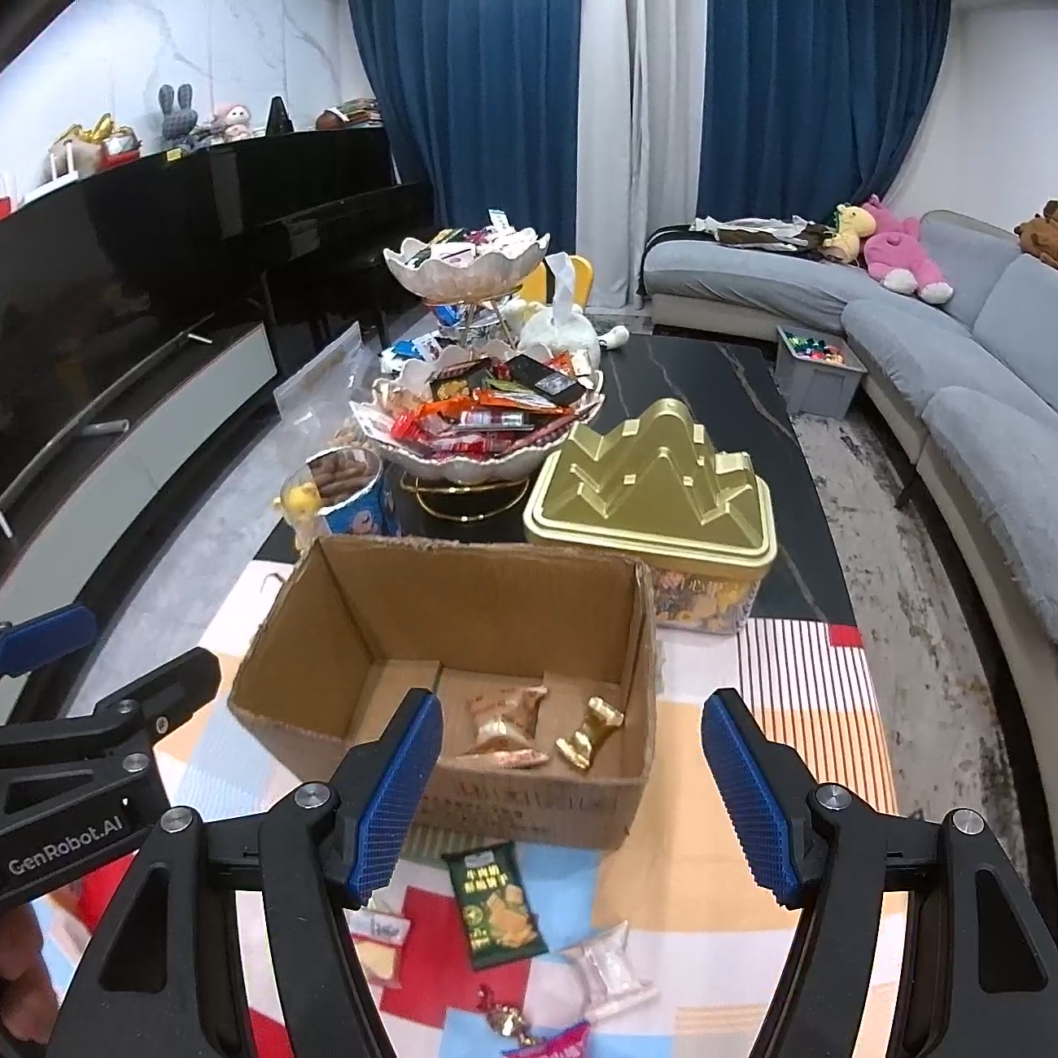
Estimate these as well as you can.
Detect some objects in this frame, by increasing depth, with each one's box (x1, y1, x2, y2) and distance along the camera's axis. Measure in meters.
green snack packet: [444, 842, 549, 970]; 0.267 m
gold wrapped candy: [556, 697, 624, 772]; 0.371 m
gold lidded container: [524, 398, 777, 634]; 0.372 m
brown cardboard box: [230, 536, 656, 849]; 0.386 m
blue snack canister: [307, 445, 400, 536]; 0.389 m
gray storage bin: [775, 326, 866, 418]; 1.453 m
pink plush toy: [863, 196, 954, 305]; 1.505 m

